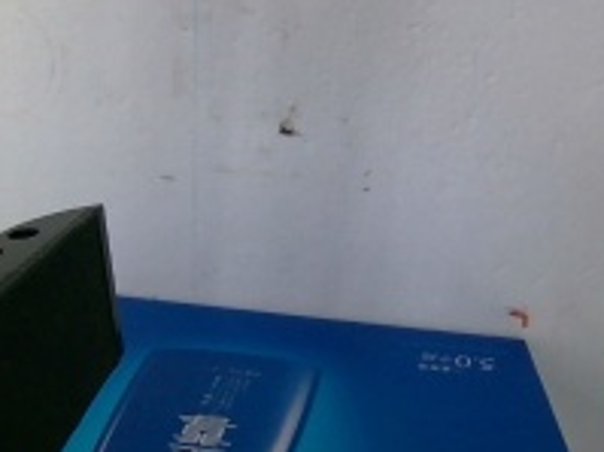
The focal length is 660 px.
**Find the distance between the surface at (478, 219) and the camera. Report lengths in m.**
That's 0.288 m.

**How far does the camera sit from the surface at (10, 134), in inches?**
It's 12.0 in away.

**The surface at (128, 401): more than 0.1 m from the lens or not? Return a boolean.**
True

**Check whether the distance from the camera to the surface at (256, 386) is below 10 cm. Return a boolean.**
False

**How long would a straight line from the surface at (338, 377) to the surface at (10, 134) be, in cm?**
They're about 17.9 cm apart.

